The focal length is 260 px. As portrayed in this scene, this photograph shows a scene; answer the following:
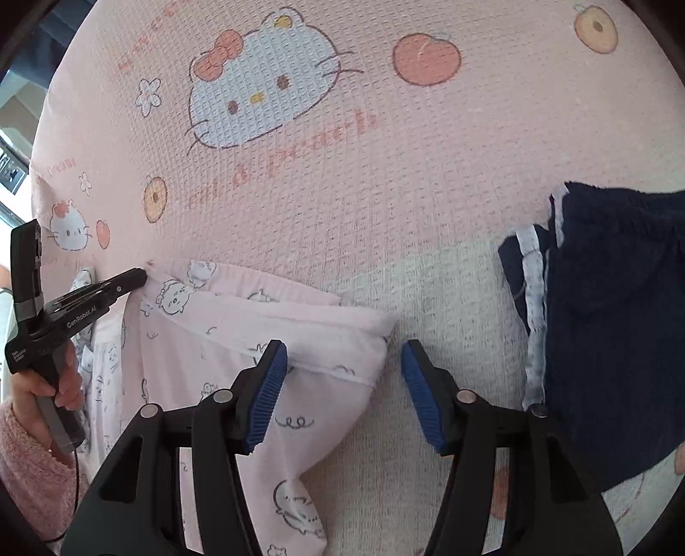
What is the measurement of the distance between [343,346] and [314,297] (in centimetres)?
3.8

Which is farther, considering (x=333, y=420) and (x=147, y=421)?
(x=333, y=420)

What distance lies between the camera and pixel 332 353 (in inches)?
4.46

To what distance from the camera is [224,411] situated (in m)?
0.06

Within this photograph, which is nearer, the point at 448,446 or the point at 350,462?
the point at 448,446

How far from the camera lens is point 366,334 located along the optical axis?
0.11m

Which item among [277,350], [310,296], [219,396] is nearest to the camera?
[219,396]

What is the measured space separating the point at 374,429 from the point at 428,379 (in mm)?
48

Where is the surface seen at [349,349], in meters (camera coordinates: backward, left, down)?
(-0.112, -0.004, 0.028)

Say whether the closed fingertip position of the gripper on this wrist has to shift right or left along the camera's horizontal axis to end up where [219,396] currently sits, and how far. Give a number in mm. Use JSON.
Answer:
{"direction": "left", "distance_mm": 38}

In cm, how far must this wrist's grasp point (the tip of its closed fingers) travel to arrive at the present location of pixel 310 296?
3.7

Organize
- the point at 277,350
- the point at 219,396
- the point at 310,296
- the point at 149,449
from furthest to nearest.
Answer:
the point at 310,296 → the point at 277,350 → the point at 219,396 → the point at 149,449

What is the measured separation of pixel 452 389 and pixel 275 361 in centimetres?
6.3

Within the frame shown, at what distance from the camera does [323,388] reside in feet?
0.36

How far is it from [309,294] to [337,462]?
90 mm

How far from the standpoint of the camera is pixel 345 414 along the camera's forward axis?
10.6 cm

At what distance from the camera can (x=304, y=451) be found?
104 millimetres

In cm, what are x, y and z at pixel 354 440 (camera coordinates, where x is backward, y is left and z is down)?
(-10.9, -0.6, 7.3)

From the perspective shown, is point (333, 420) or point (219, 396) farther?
point (333, 420)

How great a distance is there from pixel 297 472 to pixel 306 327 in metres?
0.07

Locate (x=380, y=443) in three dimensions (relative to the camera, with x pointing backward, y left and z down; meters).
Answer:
(-0.105, -0.018, 0.073)

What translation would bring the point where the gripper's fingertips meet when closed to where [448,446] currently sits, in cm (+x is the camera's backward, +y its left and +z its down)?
(7.5, -2.6, 0.5)

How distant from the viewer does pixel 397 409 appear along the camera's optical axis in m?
0.11

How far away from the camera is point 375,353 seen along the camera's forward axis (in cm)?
10.9

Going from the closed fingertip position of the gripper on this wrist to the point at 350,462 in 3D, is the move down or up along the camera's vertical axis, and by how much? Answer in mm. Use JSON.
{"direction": "down", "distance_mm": 49}

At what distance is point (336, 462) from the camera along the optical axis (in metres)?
0.11
